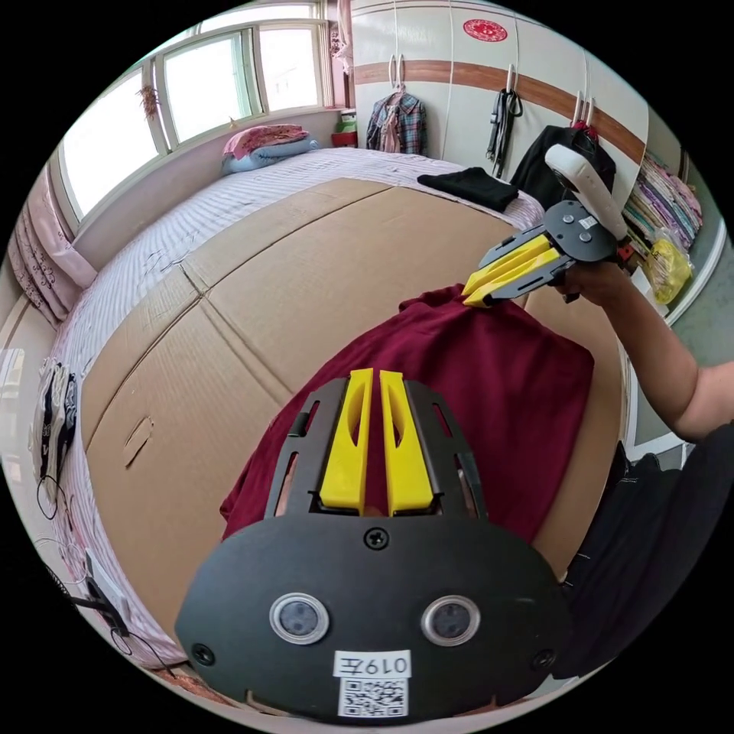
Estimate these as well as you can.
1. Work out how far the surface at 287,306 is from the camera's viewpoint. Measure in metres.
0.485
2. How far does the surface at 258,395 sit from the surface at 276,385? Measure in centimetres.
4.2
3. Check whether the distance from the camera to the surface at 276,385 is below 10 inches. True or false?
False.
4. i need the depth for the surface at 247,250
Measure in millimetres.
632
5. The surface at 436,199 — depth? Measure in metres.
0.792
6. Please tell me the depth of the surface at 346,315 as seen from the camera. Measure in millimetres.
462
